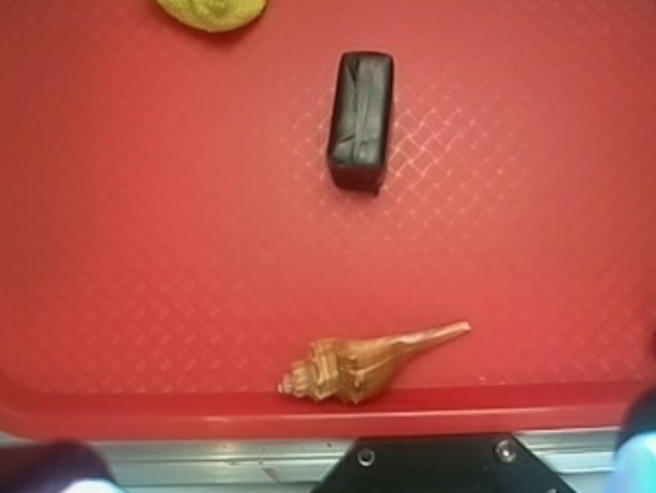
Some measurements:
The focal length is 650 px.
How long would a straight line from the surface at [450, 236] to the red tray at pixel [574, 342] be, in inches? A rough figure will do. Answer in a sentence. From the surface at [450, 236] to the red tray at pixel [574, 342] it is 3 inches.
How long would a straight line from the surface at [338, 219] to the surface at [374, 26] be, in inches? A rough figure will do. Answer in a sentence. From the surface at [338, 219] to the surface at [374, 26] it is 4 inches.
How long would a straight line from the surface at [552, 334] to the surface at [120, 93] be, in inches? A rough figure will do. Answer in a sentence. From the surface at [552, 334] to the surface at [120, 93] it is 9 inches.
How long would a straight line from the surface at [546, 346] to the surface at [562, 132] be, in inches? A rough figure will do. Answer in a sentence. From the surface at [546, 346] to the surface at [562, 132] it is 4 inches.
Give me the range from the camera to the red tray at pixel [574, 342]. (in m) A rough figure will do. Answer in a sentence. In camera coordinates, the red tray at pixel [574, 342] has a depth of 0.28 meters.
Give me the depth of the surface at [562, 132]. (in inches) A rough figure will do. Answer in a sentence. The distance between the lens and the surface at [562, 132] is 11 inches.
